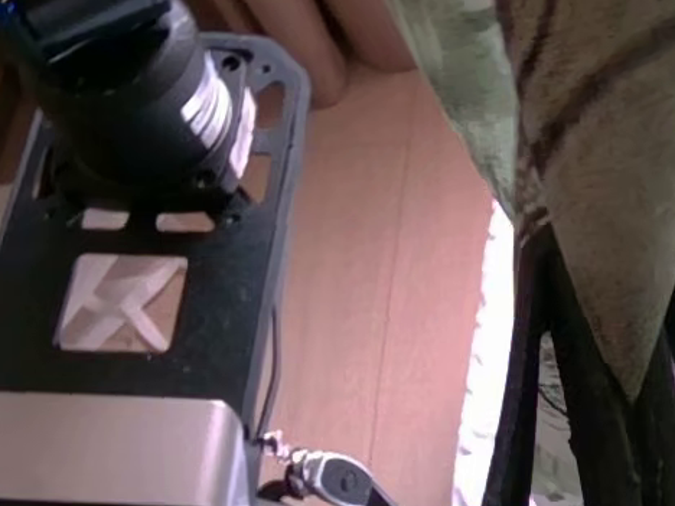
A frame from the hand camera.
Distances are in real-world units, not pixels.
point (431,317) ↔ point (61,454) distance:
100 cm
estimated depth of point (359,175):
162 cm
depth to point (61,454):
46 cm
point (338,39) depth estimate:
171 cm
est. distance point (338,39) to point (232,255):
126 cm
